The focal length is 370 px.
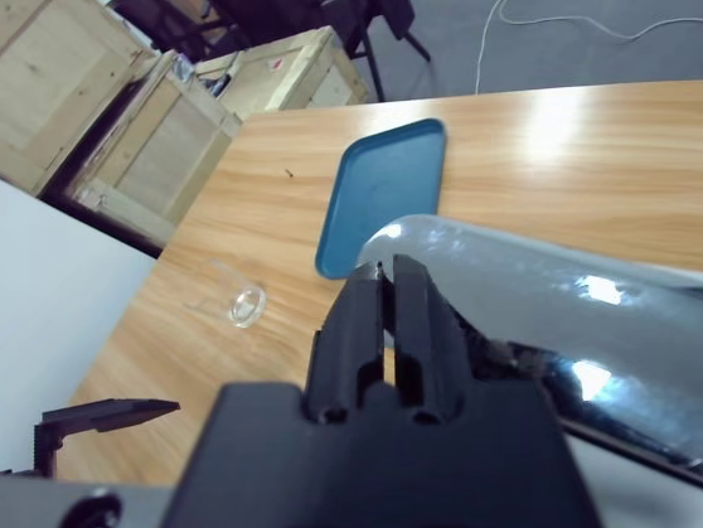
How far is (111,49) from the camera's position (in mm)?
856

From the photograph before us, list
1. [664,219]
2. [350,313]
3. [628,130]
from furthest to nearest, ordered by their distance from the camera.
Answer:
1. [628,130]
2. [664,219]
3. [350,313]

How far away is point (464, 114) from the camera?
0.51 m

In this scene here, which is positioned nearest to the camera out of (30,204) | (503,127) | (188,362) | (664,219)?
(664,219)

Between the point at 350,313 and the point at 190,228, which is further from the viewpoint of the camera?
the point at 190,228

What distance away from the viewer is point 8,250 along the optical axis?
2.123ft

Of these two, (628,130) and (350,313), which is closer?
(350,313)

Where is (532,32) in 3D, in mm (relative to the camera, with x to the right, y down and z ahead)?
(768, -984, 1607)

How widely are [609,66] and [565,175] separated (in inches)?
51.59

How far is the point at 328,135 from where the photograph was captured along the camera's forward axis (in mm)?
653

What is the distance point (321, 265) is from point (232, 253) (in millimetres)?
203

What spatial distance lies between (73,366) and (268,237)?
487 millimetres

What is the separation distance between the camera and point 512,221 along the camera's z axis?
1.282 ft

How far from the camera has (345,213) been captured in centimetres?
53.3

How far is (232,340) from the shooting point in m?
0.54

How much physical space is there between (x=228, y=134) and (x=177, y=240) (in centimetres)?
44.5

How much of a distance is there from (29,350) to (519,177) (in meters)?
0.84

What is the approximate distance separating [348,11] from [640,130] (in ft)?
4.40

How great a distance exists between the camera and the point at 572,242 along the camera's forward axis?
345mm

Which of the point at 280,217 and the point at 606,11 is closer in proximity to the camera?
the point at 280,217

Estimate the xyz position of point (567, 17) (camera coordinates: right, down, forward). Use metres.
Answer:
(0.888, -1.016, 1.542)

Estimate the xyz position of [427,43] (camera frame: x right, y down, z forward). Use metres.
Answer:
(0.389, -1.112, 1.962)

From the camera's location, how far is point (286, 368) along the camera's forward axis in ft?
1.50
